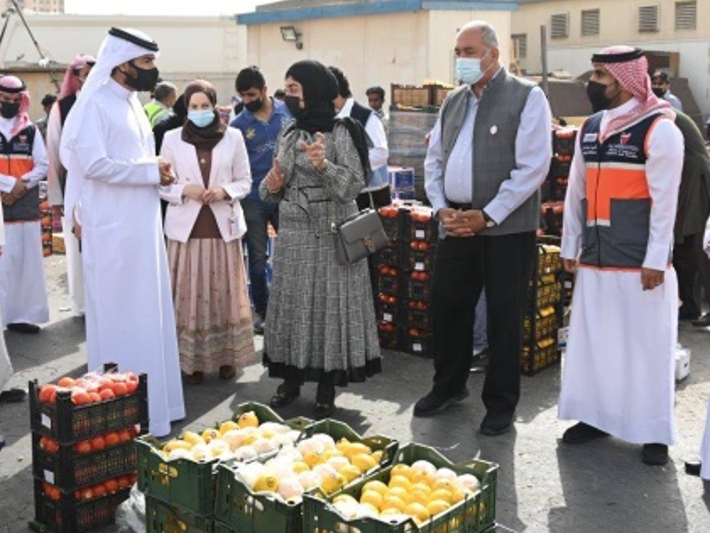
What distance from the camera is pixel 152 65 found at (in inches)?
266

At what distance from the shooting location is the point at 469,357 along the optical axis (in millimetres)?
7339

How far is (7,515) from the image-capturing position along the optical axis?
5696 mm

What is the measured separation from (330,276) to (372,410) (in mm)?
1092

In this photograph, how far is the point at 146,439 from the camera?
4.75 meters

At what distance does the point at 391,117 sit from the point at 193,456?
10.7 metres

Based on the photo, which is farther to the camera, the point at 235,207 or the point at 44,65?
the point at 44,65

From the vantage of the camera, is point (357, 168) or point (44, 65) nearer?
point (357, 168)

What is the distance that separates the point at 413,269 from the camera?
349 inches

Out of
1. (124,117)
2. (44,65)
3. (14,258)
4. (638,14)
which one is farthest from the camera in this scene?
(638,14)

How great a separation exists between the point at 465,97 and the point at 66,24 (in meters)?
34.5

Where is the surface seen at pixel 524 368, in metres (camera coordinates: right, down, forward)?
(1.31, 0.78, 8.25)

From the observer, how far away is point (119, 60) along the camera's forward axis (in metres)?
6.55

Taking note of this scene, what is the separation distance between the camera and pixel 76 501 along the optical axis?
537 cm

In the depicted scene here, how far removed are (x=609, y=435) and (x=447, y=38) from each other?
693 inches

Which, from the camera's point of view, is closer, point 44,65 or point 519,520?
point 519,520

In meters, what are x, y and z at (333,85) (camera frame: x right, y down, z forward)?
(-0.14, -1.16, 6.90)

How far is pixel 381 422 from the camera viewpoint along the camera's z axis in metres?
7.21

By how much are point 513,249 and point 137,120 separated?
2.49 m

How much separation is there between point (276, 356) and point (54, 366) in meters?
2.36

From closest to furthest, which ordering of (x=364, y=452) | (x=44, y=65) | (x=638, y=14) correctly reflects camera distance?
(x=364, y=452) < (x=44, y=65) < (x=638, y=14)

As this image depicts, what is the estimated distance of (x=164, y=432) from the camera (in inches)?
270

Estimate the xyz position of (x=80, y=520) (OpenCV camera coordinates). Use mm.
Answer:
(-1381, 1275, 5402)
